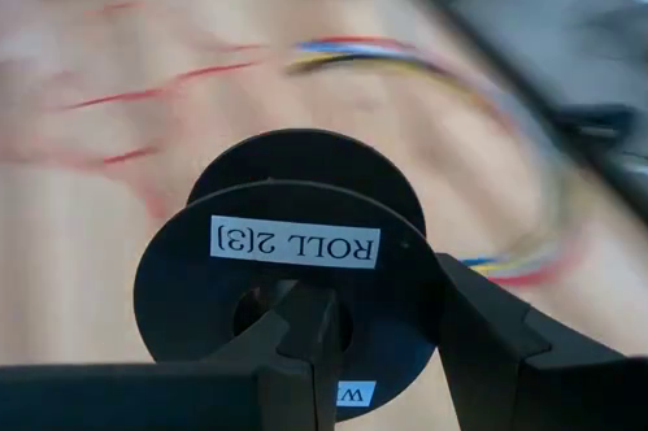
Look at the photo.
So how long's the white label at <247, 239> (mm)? 35 mm
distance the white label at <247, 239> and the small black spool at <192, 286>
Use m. 0.017 m
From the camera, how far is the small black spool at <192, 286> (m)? 0.090 m
